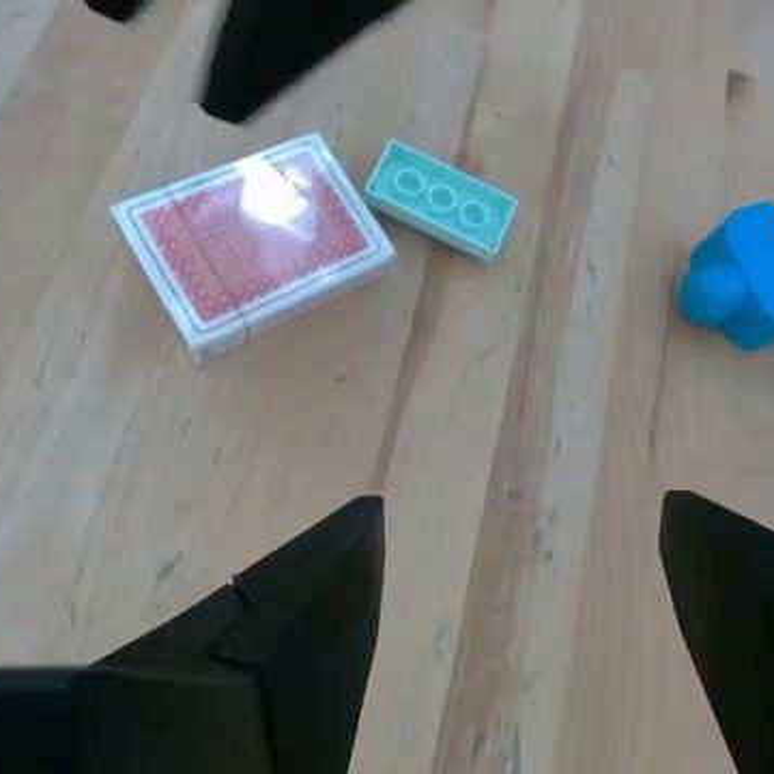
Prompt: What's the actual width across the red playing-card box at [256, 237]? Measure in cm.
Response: 8.9

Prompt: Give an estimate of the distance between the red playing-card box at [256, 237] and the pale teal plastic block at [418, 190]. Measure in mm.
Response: 75

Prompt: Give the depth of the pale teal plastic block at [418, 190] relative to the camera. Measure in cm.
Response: 30.6

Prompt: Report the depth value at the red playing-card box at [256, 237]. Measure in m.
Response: 0.273

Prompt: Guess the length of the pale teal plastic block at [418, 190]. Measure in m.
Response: 0.065

